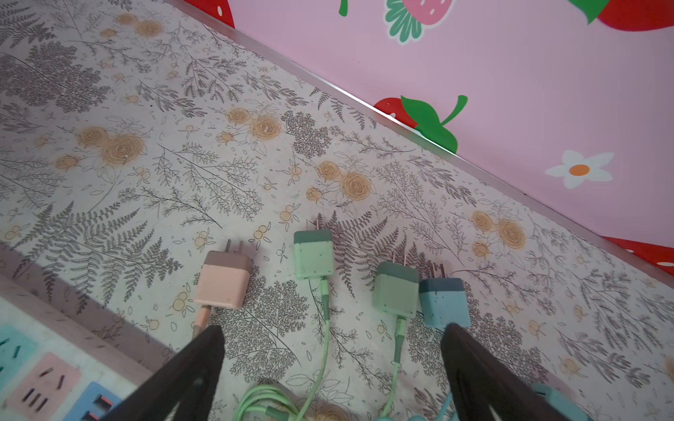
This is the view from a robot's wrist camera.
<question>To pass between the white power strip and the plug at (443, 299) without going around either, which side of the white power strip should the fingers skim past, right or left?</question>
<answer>right</answer>
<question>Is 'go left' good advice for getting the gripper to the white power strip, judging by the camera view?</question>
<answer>yes</answer>
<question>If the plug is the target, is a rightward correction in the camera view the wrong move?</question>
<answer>no</answer>
